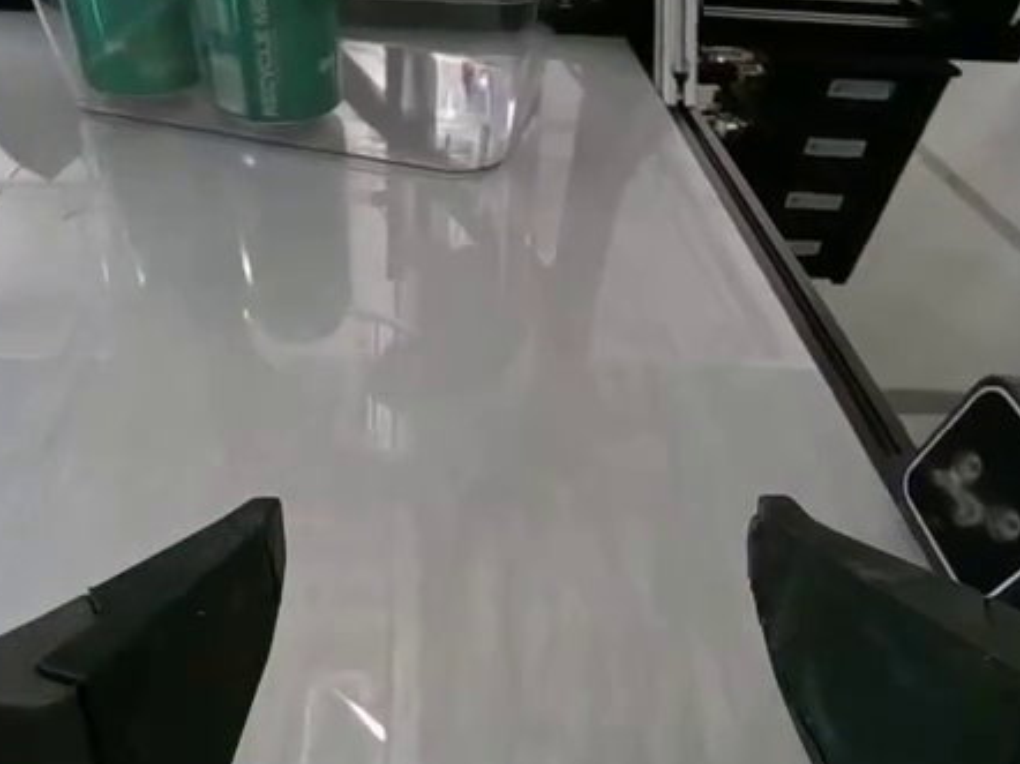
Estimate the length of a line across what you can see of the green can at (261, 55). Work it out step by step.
Real span ≈ 6.1 cm
Edges: (208, 55), (338, 55)
Apparent span = 338 - 208 = 130 px
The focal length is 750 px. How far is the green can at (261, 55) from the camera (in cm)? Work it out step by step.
Depth = focal length × real span / apparent span = 750 × 6.1 / 130 = 35.2 cm
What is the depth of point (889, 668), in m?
0.07
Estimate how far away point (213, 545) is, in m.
0.09
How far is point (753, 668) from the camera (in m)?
0.18
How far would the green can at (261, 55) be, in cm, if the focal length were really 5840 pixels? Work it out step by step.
Depth = focal length × real span / apparent span = 5840 × 6.1 / 130 = 274.0 cm
